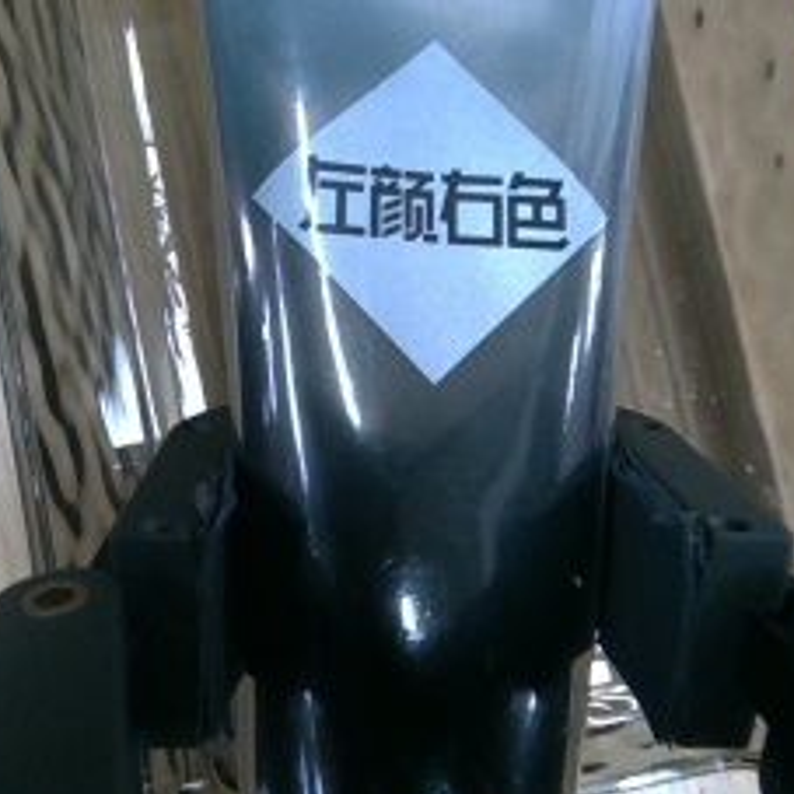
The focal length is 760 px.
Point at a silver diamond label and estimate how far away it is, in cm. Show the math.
Pixel: (438, 211)
Edges: (343, 114), (524, 300)
Apparent size = √((524 - 343)² + (300 - 114)²) = 260 px
Real size ≈ 2.5 cm
Distance = focal length × real size / apparent size = 760 × 2.5 / 260 = 7.3 cm
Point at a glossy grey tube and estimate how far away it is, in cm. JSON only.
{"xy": [428, 120], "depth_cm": 7.2}
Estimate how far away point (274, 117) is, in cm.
7.4
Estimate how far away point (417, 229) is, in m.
0.07
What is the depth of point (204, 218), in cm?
19.4
